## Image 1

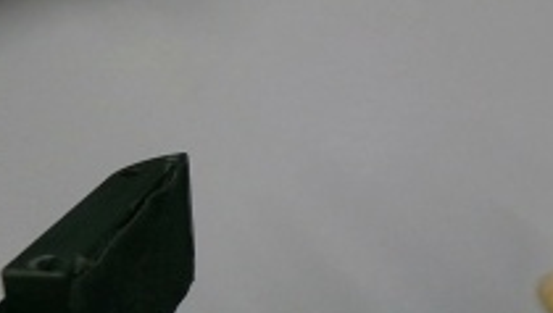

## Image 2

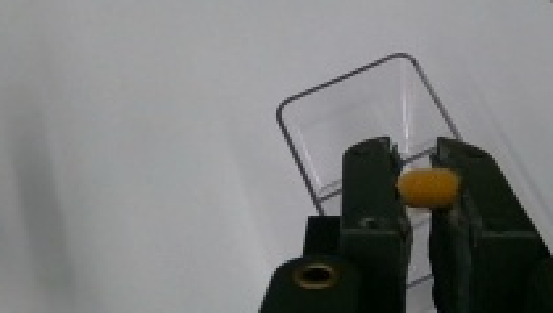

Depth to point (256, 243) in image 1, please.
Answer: That's 0.214 m.
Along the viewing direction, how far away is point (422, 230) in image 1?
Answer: It's roughly 0.203 m from the lens.
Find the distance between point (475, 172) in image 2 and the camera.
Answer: About 0.089 m from the camera.
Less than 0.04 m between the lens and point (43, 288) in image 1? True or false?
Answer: false
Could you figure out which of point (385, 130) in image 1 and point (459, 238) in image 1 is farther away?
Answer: The farther one is point (385, 130) in image 1.
